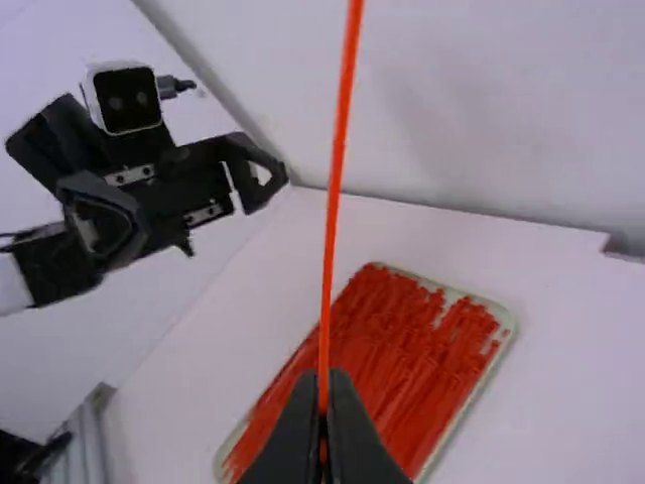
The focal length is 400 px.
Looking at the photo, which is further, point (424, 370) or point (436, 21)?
point (424, 370)

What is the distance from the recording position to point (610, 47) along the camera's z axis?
0.31 m

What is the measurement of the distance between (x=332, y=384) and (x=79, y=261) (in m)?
0.31

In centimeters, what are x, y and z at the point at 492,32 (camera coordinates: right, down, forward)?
(15.7, -20.0, 36.5)

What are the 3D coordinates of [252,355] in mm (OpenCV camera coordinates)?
(-117, 178, 649)

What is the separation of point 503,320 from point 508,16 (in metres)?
0.30

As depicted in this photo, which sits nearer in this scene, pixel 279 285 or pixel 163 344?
pixel 279 285

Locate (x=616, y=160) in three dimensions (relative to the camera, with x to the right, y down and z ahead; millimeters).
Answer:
(285, -84, 381)

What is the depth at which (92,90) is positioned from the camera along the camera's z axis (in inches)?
10.04

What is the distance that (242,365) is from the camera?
64.7 centimetres

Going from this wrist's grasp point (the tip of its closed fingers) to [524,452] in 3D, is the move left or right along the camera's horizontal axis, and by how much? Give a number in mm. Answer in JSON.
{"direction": "right", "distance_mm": 175}

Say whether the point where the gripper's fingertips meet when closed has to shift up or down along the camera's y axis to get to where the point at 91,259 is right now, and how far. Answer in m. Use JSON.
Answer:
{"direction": "up", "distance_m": 0.027}

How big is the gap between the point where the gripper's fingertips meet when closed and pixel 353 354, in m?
0.43

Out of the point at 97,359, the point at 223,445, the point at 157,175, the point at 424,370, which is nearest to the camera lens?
the point at 157,175

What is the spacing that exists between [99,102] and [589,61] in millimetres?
382

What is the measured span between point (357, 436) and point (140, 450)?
737 millimetres

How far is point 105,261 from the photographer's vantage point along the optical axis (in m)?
0.24

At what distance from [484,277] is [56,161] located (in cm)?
46.1

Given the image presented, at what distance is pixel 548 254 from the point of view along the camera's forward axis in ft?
1.50

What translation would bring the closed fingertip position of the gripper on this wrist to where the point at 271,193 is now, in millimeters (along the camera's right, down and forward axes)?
(-38, -74, 191)

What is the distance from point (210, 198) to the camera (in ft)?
1.06

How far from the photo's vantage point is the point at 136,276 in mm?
822

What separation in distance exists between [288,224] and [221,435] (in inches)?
17.84

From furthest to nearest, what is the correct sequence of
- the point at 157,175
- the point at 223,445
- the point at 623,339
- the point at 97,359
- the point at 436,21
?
the point at 97,359
the point at 223,445
the point at 436,21
the point at 623,339
the point at 157,175

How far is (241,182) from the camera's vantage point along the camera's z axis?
1.030 feet

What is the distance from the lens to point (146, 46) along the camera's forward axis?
2.489 feet

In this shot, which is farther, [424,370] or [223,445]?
[223,445]
